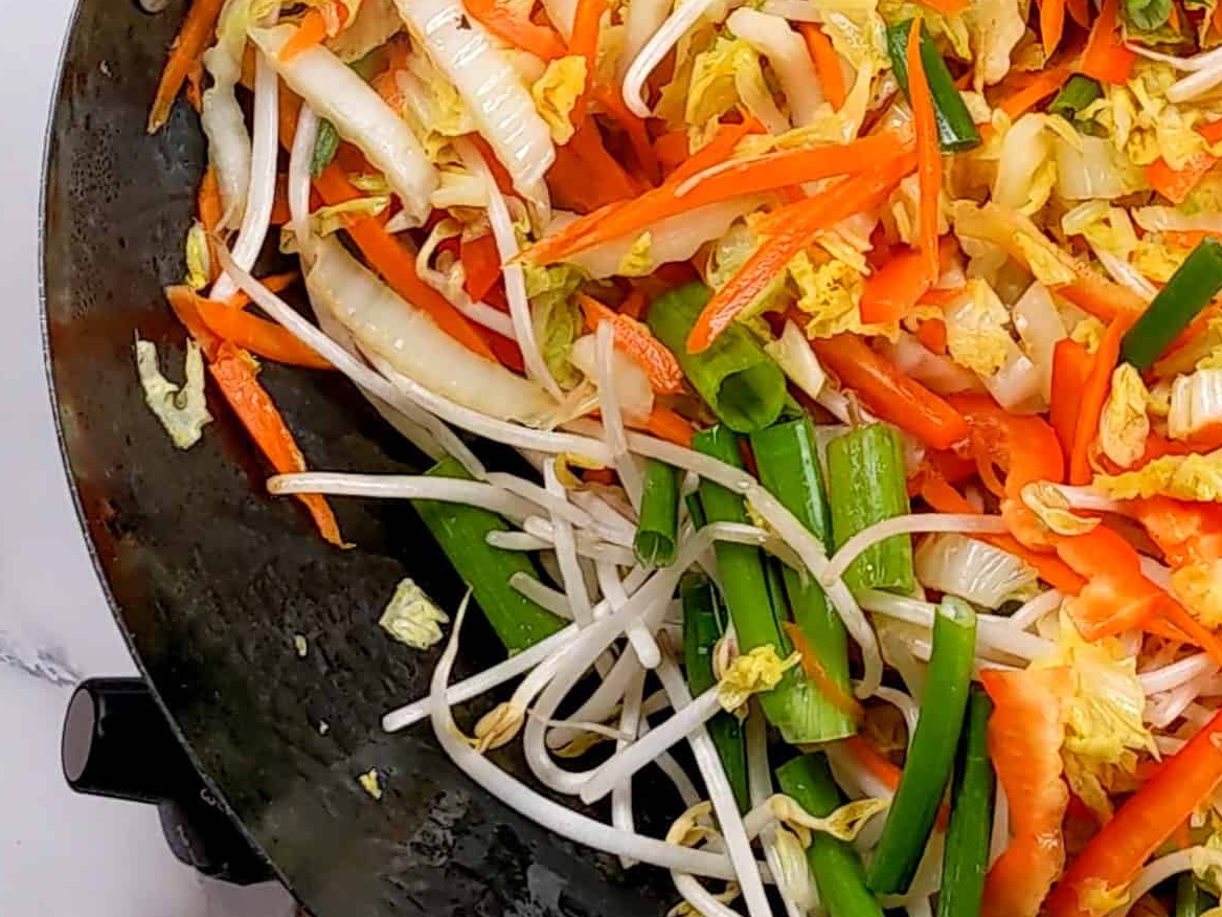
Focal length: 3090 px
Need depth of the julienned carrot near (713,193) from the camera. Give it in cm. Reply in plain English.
Estimated at 51.7 cm.
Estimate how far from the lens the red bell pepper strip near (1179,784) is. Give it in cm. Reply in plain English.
The camera is 51.5 cm from the red bell pepper strip near (1179,784).
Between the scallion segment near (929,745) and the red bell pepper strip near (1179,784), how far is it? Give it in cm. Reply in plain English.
Estimated: 4.3 cm.
